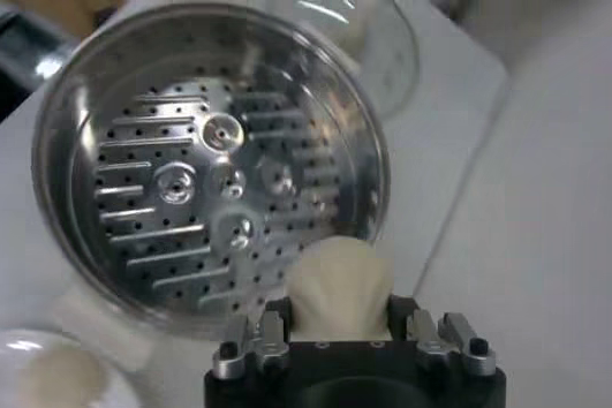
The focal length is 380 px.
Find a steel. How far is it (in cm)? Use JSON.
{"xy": [209, 146], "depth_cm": 39.3}
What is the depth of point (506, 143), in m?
0.63
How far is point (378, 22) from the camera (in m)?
0.68
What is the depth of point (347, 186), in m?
0.42
